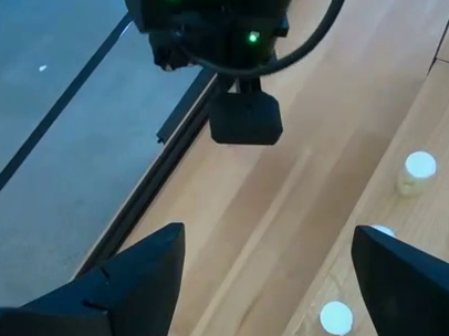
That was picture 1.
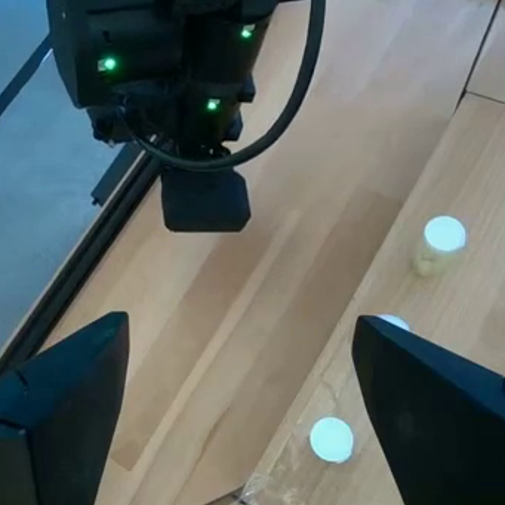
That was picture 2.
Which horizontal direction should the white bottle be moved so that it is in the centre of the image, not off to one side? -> left
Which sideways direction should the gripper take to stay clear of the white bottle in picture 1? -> left
